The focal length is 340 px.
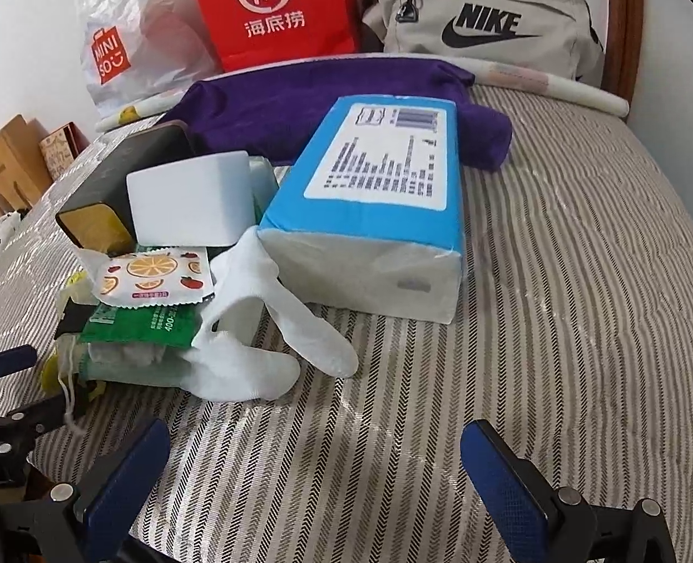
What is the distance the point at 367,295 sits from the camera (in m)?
0.166

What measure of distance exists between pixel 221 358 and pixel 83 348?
0.093 metres

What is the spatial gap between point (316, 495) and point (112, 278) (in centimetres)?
14.7

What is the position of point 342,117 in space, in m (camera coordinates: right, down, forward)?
(0.000, -0.108, 0.206)

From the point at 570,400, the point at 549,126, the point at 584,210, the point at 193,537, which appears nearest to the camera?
the point at 193,537

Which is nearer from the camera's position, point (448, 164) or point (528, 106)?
point (448, 164)

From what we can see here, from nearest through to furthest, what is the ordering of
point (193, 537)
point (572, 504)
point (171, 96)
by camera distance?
1. point (572, 504)
2. point (193, 537)
3. point (171, 96)

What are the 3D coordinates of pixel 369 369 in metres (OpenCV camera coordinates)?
(0.011, 0.043, 0.163)

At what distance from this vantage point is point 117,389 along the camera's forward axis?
6.56 inches

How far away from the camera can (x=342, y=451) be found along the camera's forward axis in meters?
0.139

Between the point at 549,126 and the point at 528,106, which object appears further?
the point at 528,106

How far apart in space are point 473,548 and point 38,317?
36.6 centimetres

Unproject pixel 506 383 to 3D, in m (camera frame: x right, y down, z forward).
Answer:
(0.079, 0.047, 0.149)

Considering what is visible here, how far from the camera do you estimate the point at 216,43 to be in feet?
1.451

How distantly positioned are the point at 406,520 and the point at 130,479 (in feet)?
0.358

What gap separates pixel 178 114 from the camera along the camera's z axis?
364 mm

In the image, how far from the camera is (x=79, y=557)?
33 mm

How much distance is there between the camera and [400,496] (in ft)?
0.405

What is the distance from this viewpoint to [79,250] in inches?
6.12

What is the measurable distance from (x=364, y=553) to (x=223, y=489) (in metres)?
0.071

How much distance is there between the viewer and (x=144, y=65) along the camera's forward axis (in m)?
0.407

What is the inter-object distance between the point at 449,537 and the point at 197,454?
0.125 meters

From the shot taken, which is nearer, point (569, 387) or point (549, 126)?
point (569, 387)
